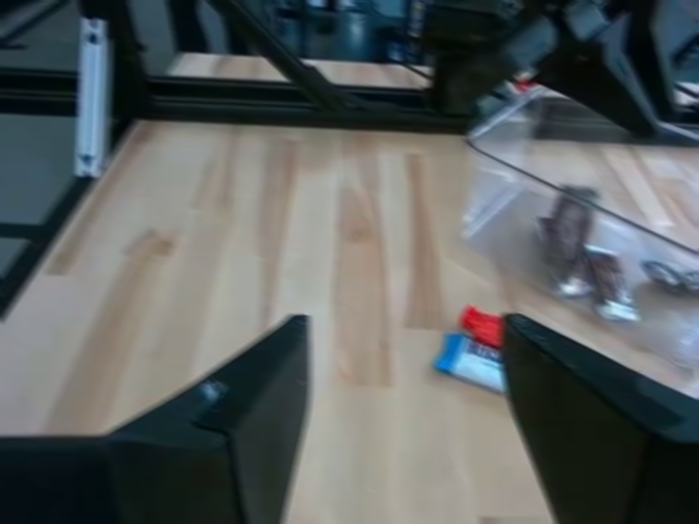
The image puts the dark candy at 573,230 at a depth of 34cm.
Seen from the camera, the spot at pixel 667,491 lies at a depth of 6cm.
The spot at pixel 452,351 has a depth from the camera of 33cm.
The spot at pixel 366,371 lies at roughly 32cm from the camera.
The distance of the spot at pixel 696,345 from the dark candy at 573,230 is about 13cm.
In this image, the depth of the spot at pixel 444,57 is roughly 50cm.
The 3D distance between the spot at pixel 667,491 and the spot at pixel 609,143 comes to 58cm.
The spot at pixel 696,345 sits 34cm from the camera.
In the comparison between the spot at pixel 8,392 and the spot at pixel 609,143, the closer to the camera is the spot at pixel 8,392.
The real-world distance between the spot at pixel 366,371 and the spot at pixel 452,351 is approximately 6cm.
